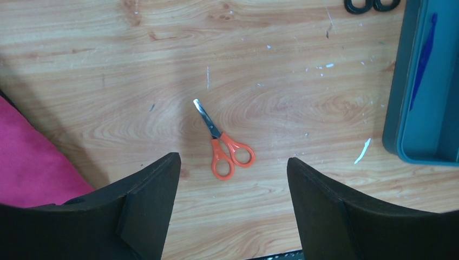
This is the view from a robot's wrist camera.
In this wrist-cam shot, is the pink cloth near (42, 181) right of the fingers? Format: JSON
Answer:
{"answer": false}
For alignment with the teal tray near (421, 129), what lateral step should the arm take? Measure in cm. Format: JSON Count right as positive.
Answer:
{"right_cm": 22.1}
